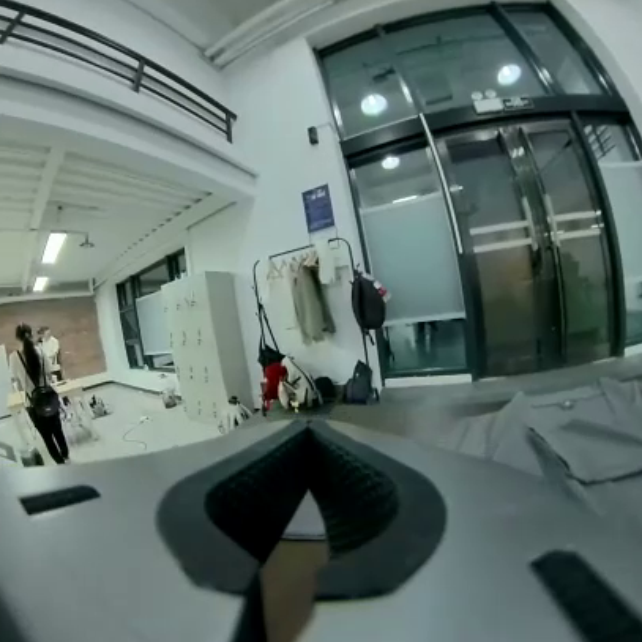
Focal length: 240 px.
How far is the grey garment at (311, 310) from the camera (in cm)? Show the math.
Physical span ≈ 61.2 cm
Opposite edges: (299, 267), (320, 340)
Span in the image = √((320 - 299)² + (340 - 267)²) = 76 px
Distance from the camera = focal length × physical span / span in the image = 240 × 61.2 / 76 = 193.3 cm
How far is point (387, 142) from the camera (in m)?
2.116
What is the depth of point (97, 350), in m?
5.052
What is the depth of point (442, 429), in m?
0.374
